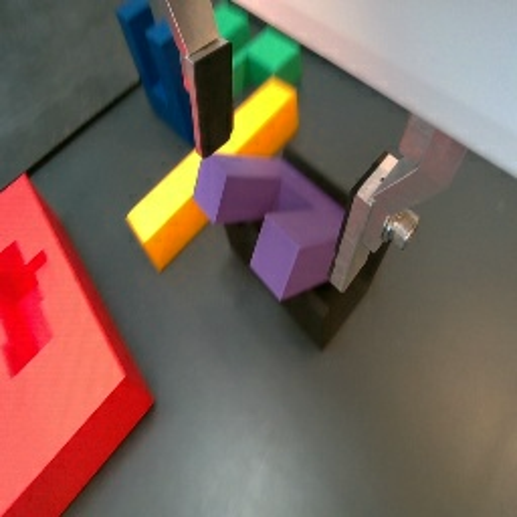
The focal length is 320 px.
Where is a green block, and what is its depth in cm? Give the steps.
Location: (271, 53)
Edge pixels: (249, 57), (300, 54)
Span in the image = √((300 − 249)² + (57 − 54)²) = 51 px
True span ≈ 6.2 cm
Distance = focal length × true span / span in the image = 320 × 6.2 / 51 = 38.9 cm
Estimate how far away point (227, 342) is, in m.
0.271
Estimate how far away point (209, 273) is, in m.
0.304
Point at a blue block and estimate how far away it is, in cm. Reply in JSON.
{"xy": [154, 49], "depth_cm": 31.7}
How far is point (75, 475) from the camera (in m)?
0.224
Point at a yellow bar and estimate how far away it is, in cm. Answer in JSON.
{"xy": [168, 219], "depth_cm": 29.2}
